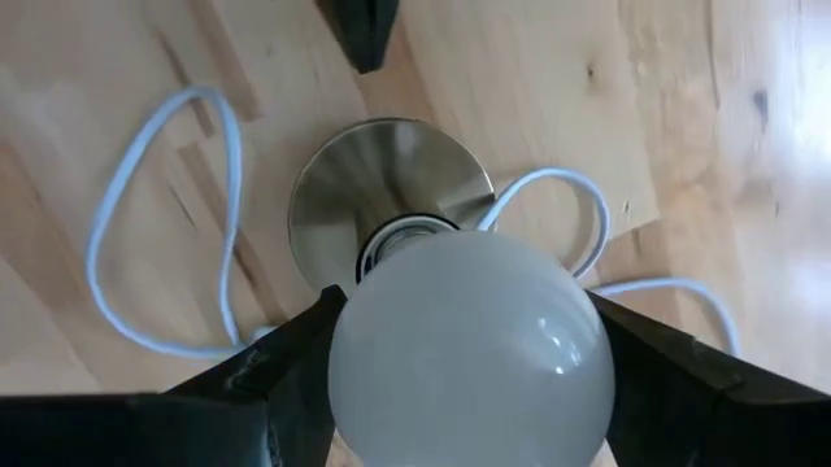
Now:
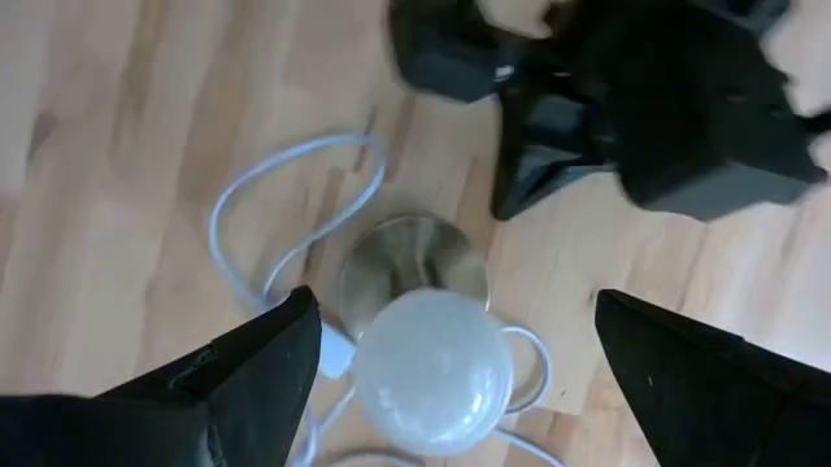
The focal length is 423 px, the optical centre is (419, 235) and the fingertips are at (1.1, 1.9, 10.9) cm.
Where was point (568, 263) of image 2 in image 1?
[530, 43]
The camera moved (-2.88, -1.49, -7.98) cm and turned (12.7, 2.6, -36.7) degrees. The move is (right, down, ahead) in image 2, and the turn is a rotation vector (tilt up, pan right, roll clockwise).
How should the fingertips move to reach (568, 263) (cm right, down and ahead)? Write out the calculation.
Same point in image 1: (530, 43)
Lens distortion: small, but the point shifts too little to triangulate reliably
Depth by eye ≈ 29.6 cm
Right of the camera = (x − centre x) × depth / focal length = (568 − 419) × 29.6 / 423 = 10.4 cm
Down from the camera = (y − centre y) × depth / focal length = (263 − 235) × 29.6 / 423 = 2.0 cm
Offset = (right, down, depth) − fingertips = (10.4, 2.0, 29.6) − (1.1, 1.9, 10.9) = (9.3, 0.1, 18.7) cm
Is that point where the fingertips would close? no
